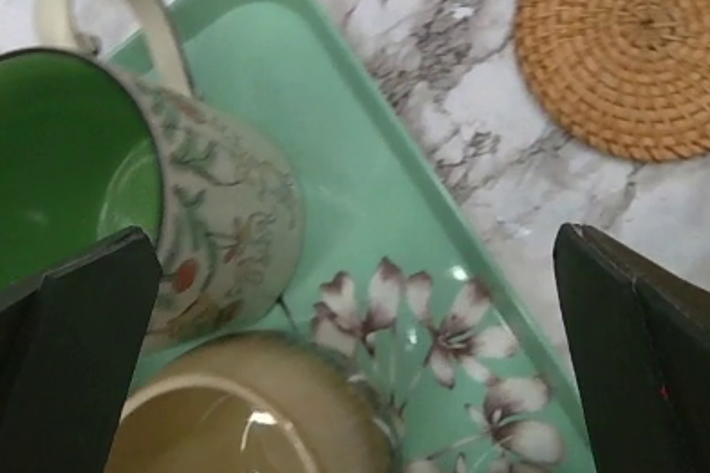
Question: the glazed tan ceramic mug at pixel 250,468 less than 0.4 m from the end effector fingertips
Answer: yes

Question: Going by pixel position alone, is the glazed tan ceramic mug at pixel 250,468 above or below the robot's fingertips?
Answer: In the picture, the glazed tan ceramic mug at pixel 250,468 is below the robot's fingertips.

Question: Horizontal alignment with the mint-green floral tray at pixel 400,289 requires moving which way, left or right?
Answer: That's right.

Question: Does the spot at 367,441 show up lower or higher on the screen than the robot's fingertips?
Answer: The spot at 367,441 is lower in the picture.

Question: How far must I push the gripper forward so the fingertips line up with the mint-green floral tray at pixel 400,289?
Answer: I'd say 6.4 cm.

